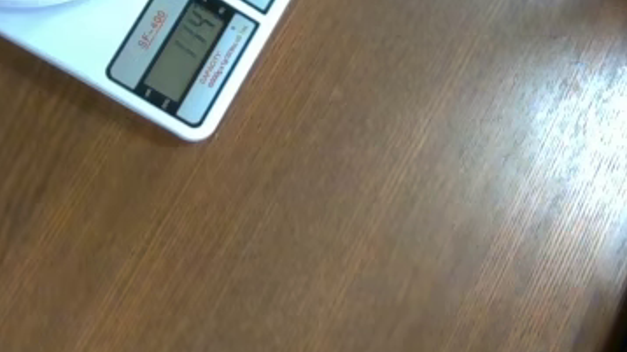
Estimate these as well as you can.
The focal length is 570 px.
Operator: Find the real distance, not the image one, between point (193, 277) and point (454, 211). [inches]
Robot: around 5.9 in
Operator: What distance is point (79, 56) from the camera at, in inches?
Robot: around 11.0 in
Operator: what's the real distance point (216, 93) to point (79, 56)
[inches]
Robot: around 2.8 in
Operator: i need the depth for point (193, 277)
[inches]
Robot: around 11.7 in
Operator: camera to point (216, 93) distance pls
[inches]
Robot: around 11.7 in
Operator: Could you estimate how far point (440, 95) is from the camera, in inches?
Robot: around 13.3 in
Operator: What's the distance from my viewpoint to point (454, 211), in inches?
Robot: around 13.0 in
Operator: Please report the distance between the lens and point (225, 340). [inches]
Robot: around 11.7 in
